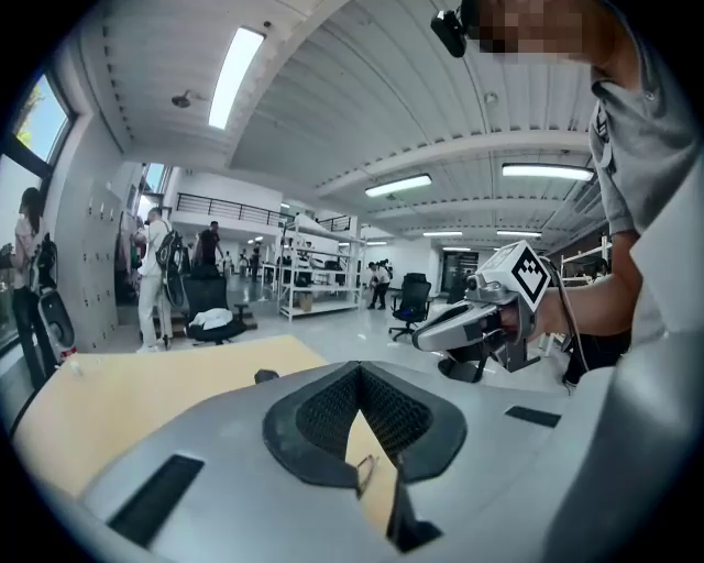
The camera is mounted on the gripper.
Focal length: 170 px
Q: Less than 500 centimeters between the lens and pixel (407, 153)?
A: Yes
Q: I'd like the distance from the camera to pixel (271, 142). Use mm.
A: 1864
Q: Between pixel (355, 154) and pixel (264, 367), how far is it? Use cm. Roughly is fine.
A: 283
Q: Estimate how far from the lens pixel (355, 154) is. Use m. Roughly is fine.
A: 2.22
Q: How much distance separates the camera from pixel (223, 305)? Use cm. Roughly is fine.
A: 165
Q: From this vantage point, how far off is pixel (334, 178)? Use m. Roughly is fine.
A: 2.99
